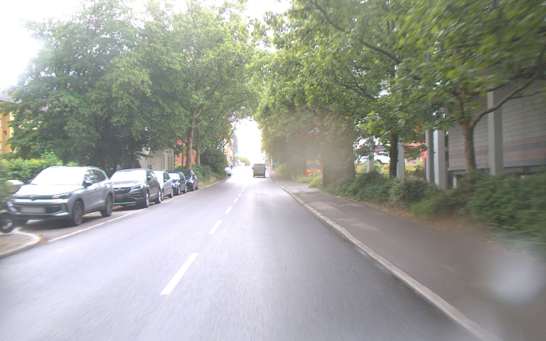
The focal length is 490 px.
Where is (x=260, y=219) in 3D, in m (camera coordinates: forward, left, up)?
(15.53, 0.39, -1.48)

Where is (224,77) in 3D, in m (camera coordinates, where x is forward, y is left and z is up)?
(40.62, 4.01, 7.27)

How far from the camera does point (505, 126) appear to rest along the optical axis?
26454mm

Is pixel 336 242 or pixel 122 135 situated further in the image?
pixel 122 135

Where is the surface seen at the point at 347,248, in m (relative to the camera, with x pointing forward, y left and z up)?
(9.99, -1.51, -1.50)

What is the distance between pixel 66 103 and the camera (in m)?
33.0

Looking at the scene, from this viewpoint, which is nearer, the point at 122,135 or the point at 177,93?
the point at 122,135

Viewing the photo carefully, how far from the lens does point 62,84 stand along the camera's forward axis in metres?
35.4

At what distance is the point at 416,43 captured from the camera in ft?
25.7

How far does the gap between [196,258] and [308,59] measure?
423 inches

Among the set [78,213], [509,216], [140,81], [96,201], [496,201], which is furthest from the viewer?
[140,81]

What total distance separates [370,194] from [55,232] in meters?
12.9

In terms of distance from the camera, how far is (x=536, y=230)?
8536 millimetres

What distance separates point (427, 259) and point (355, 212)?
29.6ft

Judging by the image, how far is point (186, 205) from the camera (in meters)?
21.3

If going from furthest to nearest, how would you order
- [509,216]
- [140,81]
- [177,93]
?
[177,93] → [140,81] → [509,216]

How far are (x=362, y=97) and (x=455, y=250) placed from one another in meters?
15.6

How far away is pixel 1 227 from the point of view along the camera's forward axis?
438 inches

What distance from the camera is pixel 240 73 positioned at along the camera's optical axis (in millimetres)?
42847

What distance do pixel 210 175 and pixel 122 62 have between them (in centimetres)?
1859

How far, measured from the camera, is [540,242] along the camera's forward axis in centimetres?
764

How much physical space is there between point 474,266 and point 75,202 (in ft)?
35.6
